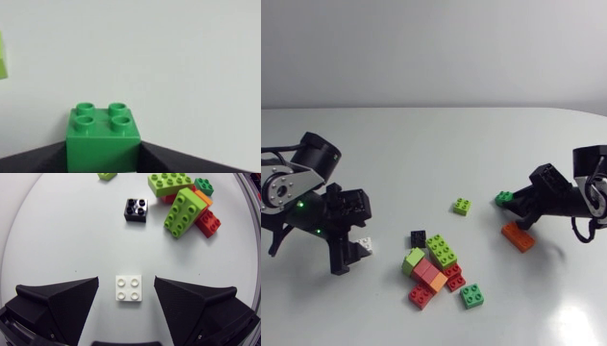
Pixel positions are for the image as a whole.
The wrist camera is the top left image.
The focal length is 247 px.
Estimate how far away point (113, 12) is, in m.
0.22
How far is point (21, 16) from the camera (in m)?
0.21
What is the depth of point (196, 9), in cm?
24.6
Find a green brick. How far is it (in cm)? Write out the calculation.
Position in the image: (104, 135)
Opposite edges: (66, 138), (140, 138)
Apparent size = 140 - 66 = 74 px
Actual size ~ 3.2 cm
Distance from the camera = focal length * actual size / apparent size = 247 * 3.2 / 74 = 10.7 cm
